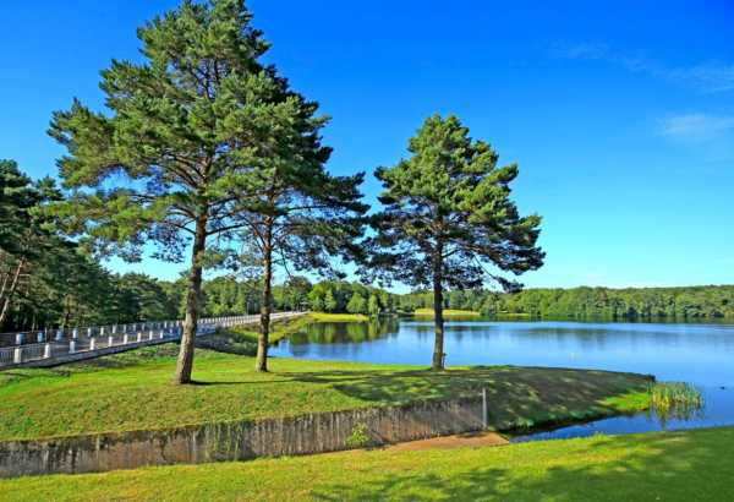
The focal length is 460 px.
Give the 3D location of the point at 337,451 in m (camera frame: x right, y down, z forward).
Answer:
(-0.85, 5.66, 13.08)

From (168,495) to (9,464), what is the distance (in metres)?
5.35

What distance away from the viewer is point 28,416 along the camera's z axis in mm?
12148

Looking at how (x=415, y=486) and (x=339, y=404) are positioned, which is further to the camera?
(x=339, y=404)

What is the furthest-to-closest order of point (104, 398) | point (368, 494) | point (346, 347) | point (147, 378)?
1. point (346, 347)
2. point (147, 378)
3. point (104, 398)
4. point (368, 494)

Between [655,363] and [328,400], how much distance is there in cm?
3216

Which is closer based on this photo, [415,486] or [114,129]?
[415,486]

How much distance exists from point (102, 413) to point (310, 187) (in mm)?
9124

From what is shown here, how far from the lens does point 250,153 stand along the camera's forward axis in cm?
1373

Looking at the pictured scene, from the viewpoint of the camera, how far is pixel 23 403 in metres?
12.8

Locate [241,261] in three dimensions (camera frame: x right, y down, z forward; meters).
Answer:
(-4.49, 0.37, 16.56)

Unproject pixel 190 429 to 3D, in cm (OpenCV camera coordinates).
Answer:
(-450, 453, 1177)

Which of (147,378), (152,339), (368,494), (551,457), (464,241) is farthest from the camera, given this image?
(152,339)

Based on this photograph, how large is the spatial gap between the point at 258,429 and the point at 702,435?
35.4 ft

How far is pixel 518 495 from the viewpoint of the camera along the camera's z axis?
686cm

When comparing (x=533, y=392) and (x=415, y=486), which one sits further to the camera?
(x=533, y=392)

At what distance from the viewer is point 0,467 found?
1005cm

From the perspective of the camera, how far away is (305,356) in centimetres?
4031

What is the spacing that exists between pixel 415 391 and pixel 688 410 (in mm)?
12558

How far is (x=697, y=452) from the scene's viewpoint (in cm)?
891

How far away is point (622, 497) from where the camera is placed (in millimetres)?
6613

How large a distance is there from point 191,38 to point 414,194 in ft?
36.3

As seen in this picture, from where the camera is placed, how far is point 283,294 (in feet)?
67.6
